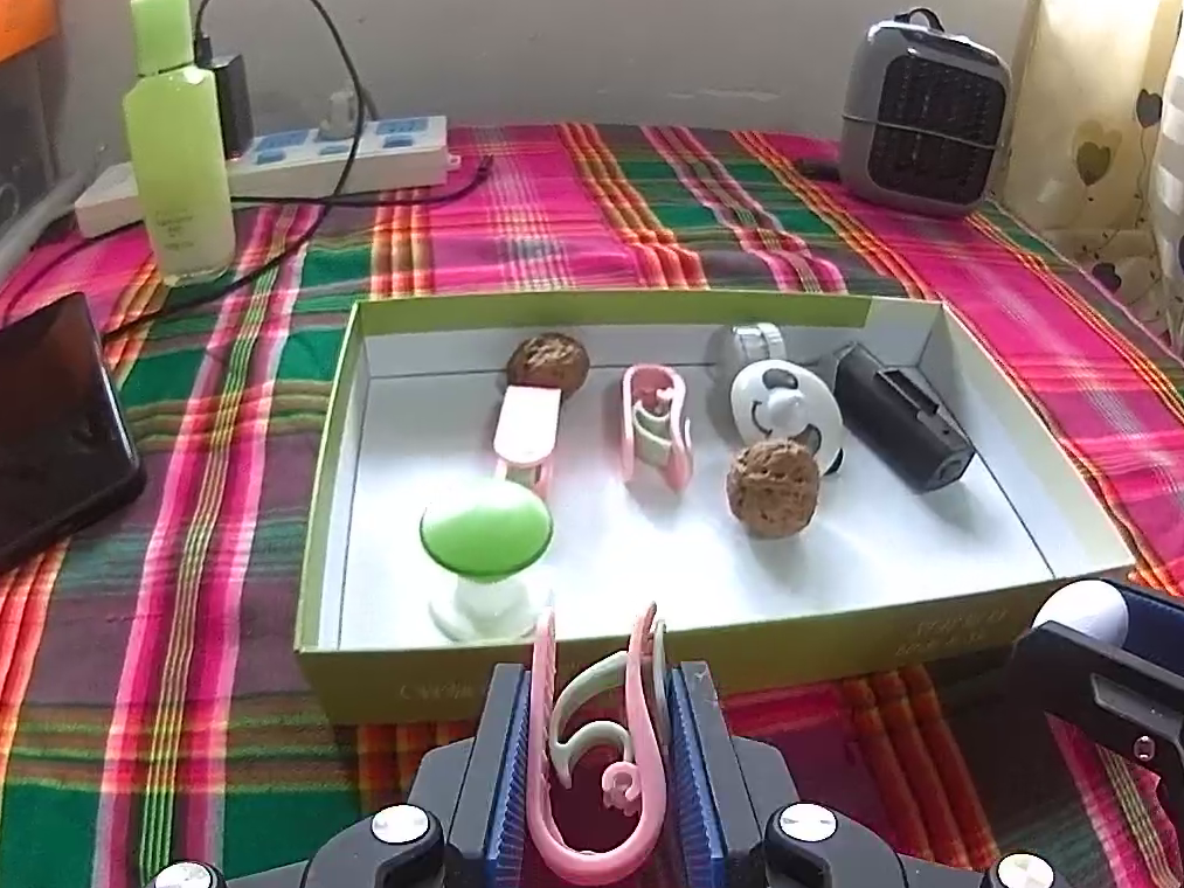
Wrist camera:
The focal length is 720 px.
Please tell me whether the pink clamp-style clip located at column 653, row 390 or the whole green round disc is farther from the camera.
pink clamp-style clip
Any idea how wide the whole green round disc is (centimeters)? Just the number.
3.1
